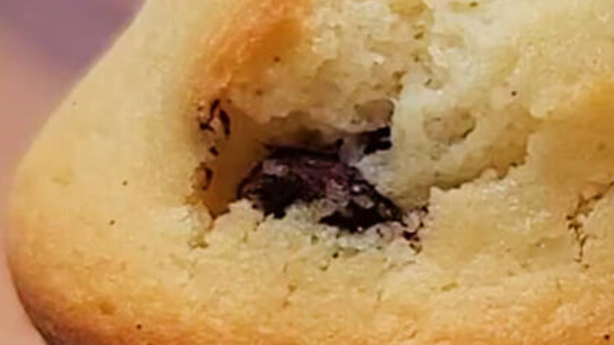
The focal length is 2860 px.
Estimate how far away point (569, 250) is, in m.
0.20
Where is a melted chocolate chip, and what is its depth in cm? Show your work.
Pixel: (317, 188)
Edge pixels: (250, 171), (400, 210)
Apparent size = sqrt((400 - 250)^2 + (210 - 171)^2) = 155 px
Real size: about 1.1 cm
Depth = focal length * real size / apparent size = 2860 * 1.1 / 155 = 20.3 cm
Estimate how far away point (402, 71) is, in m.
0.20
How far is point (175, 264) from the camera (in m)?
0.20
